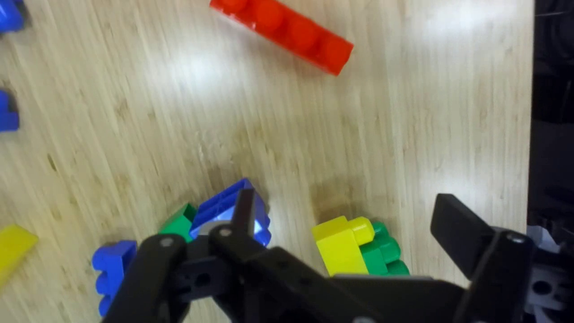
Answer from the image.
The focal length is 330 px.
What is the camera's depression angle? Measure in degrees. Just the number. 73
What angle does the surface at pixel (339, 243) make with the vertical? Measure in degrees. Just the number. 81
